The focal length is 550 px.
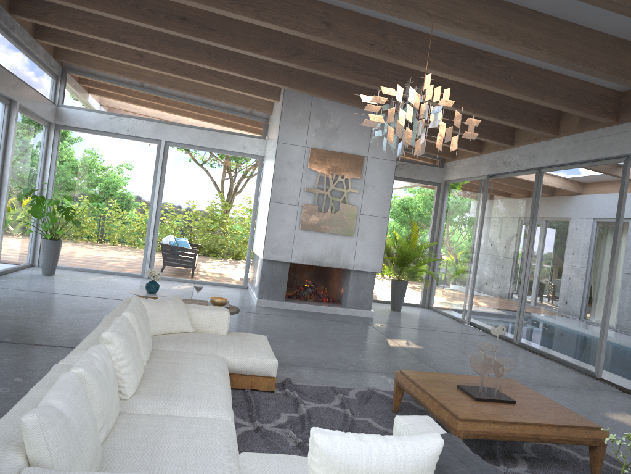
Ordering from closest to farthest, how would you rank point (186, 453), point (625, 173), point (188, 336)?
point (186, 453), point (188, 336), point (625, 173)

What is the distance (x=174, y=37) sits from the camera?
791 centimetres

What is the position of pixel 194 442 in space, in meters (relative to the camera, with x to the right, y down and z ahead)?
(-0.56, 0.96, 2.54)

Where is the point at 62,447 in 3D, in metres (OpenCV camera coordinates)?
(-0.84, 0.70, 1.81)

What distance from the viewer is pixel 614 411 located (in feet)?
17.2

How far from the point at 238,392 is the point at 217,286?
6546mm

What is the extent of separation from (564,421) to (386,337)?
4.17 metres

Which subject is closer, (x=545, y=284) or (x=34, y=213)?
(x=545, y=284)

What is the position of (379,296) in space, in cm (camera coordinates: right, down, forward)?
(136, 126, 1155)

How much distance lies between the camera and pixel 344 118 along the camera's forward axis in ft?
29.7

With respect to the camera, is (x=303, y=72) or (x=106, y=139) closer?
(x=303, y=72)

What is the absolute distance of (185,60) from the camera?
800 centimetres

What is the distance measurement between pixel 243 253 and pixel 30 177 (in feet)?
13.3

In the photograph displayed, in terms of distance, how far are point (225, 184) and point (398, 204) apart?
363cm

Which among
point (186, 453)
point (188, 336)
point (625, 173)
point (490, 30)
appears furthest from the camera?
point (625, 173)

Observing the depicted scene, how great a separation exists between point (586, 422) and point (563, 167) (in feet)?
17.0

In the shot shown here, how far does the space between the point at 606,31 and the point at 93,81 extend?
28.4ft

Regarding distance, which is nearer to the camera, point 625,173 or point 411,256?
point 625,173

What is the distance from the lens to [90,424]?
80.9 inches

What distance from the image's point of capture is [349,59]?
23.7 ft

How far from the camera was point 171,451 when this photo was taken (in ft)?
7.95

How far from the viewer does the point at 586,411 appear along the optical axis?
5.12m

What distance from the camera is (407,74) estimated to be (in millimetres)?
7372
